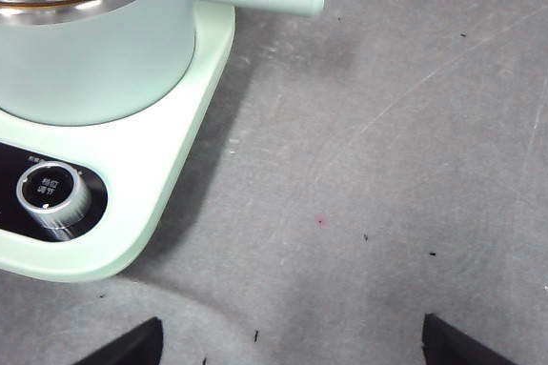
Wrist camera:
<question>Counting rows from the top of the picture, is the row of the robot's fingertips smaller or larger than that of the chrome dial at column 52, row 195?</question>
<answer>larger</answer>
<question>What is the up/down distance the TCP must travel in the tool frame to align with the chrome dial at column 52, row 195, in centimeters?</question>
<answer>up 0.4</answer>
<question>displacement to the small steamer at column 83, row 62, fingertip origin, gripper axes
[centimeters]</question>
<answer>left 11.2, then up 7.1, then forward 14.3</answer>
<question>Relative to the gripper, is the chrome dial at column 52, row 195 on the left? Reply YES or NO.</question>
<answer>YES</answer>
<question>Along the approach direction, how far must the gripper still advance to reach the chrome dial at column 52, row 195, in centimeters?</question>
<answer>11.9</answer>
